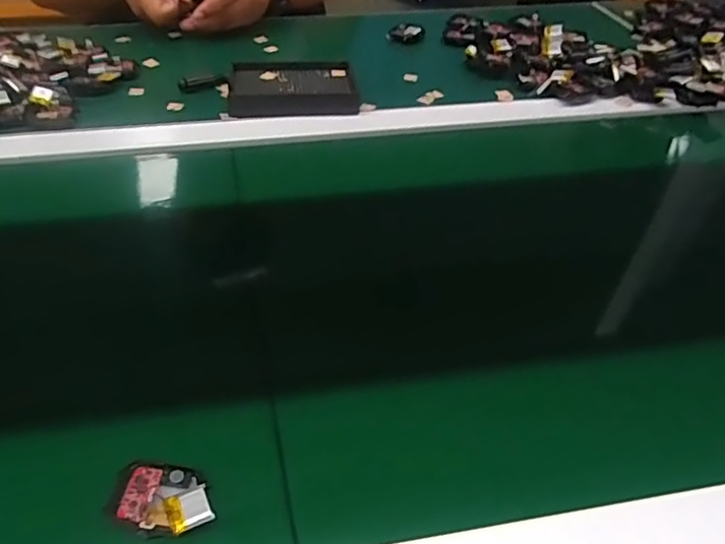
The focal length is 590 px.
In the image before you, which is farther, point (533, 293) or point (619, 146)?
point (533, 293)

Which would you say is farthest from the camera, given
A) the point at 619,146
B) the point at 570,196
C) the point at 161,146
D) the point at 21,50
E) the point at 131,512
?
the point at 570,196

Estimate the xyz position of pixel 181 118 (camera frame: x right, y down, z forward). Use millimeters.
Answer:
(-189, -159, 607)

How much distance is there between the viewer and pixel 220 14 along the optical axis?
748 millimetres

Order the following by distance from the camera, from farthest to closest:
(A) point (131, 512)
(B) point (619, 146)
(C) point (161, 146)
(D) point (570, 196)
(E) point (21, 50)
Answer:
(D) point (570, 196), (B) point (619, 146), (E) point (21, 50), (C) point (161, 146), (A) point (131, 512)

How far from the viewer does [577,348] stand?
1024 mm

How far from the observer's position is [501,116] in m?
0.666

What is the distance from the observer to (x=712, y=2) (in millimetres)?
935

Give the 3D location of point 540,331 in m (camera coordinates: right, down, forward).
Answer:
(0.298, 0.103, 1.029)

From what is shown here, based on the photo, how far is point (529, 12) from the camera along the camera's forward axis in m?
0.885

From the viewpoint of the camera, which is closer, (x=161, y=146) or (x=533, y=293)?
(x=161, y=146)

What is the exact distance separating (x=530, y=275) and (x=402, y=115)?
0.455 metres

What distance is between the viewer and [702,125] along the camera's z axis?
0.716 metres

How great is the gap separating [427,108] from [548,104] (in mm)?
135

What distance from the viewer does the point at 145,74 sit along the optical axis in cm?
66.9

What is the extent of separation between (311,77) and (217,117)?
0.392 ft

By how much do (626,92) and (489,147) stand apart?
0.160 m

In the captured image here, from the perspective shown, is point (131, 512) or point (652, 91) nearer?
point (131, 512)

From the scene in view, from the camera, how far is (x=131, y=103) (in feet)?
2.041

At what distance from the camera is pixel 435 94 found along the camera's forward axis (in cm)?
67.8

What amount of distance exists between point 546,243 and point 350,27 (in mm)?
448

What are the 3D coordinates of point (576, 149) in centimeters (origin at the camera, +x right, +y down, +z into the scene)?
(25.9, -14.8, 75.5)

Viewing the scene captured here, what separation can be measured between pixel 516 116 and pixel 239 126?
0.299 meters
